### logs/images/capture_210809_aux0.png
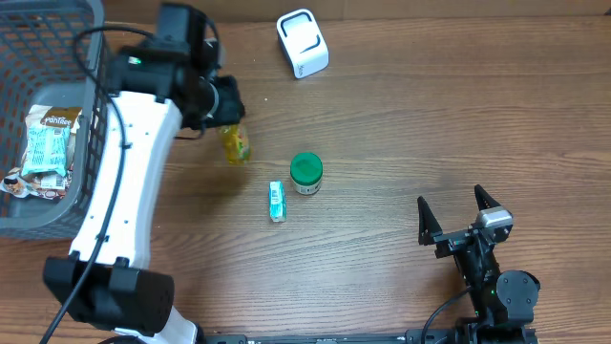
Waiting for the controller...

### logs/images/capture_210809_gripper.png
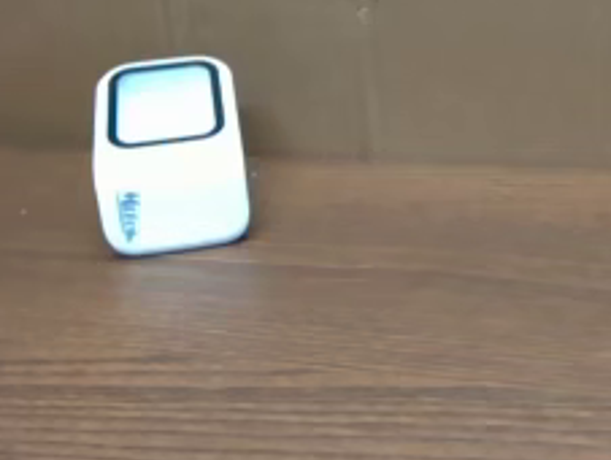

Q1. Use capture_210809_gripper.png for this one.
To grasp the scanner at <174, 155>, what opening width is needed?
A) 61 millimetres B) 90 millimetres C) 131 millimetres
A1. B

